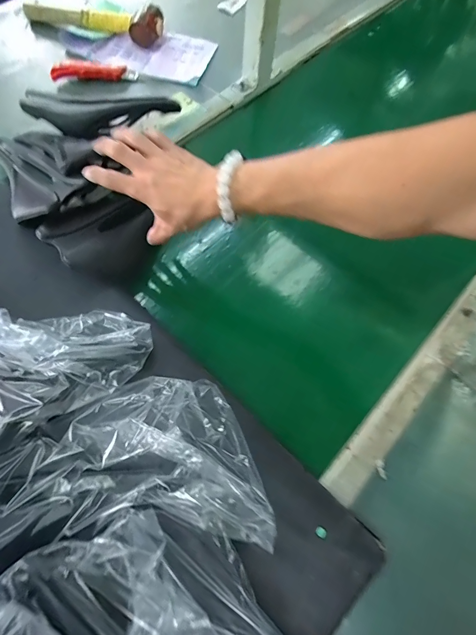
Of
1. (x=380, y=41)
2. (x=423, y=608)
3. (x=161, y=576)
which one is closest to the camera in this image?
(x=161, y=576)

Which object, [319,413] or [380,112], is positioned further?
[380,112]

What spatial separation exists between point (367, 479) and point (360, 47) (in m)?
1.396

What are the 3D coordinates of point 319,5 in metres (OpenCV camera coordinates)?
(0.242, -0.921, 1.039)

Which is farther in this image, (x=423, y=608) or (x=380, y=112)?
(x=380, y=112)

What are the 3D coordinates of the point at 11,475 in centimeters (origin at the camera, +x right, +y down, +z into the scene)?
(-21.1, 14.7, 32.8)

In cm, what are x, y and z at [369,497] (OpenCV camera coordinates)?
(15.1, 20.6, 40.4)

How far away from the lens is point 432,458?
417 millimetres

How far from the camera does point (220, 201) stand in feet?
1.078

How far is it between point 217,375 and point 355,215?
23.06 inches

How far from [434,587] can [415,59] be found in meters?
1.547

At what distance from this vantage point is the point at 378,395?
76.5 centimetres

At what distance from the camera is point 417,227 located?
0.264 meters

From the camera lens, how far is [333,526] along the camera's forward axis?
1.188 feet

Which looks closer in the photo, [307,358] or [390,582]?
[390,582]

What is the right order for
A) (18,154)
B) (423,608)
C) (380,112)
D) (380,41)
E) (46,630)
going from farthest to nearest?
(380,112), (380,41), (18,154), (423,608), (46,630)

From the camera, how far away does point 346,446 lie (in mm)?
413

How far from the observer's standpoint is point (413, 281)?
31.72 inches

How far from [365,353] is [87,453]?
0.625 metres

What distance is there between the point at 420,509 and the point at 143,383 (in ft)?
1.136

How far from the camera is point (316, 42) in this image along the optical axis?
0.731m

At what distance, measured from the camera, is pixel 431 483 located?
0.408m

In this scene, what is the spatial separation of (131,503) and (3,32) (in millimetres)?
850
